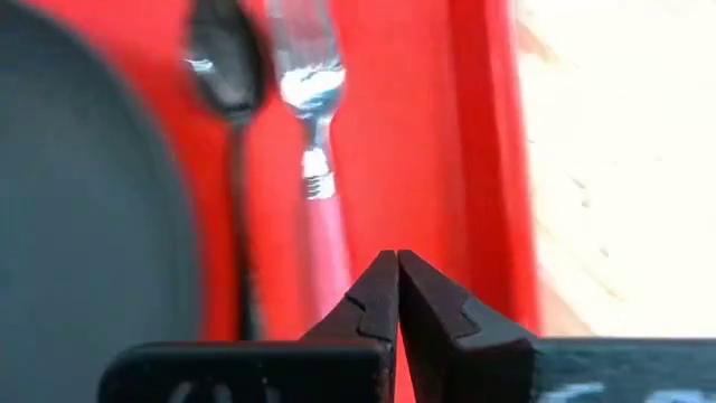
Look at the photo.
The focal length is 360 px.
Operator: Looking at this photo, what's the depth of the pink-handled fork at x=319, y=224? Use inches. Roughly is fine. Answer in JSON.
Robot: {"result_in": 6}
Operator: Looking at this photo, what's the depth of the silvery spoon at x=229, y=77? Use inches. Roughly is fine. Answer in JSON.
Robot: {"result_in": 6}
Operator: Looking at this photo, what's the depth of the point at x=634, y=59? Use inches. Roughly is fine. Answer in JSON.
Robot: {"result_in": 6}
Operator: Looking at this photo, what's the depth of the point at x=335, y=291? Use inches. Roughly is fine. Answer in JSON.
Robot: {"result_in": 6}
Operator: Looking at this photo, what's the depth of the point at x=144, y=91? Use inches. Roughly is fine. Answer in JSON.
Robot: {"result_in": 7}
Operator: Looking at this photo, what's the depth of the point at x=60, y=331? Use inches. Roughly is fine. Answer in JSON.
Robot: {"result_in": 7}
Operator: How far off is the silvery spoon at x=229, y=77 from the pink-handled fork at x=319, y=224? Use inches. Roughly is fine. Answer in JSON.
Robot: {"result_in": 3}
